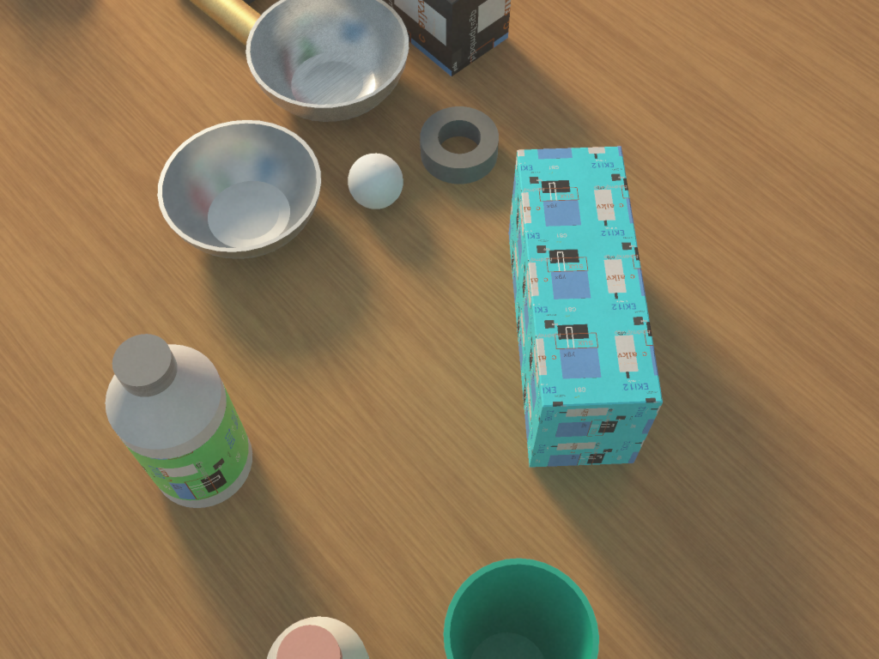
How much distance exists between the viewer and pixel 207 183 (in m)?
0.718

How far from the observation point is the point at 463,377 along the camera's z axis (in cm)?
65.5

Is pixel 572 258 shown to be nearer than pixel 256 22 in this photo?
Yes

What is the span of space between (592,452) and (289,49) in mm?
405

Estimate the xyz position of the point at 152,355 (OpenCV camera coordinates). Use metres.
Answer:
(-0.147, 0.013, 0.502)

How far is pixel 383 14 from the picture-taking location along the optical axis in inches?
29.99

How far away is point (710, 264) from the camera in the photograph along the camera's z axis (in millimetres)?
696

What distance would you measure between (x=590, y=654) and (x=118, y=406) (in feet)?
0.899

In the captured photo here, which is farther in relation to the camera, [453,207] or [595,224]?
[453,207]

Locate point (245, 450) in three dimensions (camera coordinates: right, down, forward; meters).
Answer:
(-0.120, 0.075, 0.605)

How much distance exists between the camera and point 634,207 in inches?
28.35

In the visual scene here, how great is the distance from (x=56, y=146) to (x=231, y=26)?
0.166m

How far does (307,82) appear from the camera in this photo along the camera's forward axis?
77.3 centimetres

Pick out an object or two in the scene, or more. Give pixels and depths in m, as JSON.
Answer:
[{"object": "ball", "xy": [375, 181], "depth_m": 0.688}]

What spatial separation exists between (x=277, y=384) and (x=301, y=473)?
65 mm

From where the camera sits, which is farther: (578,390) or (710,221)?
(710,221)

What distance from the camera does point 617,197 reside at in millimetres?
606

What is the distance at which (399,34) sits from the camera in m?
0.752
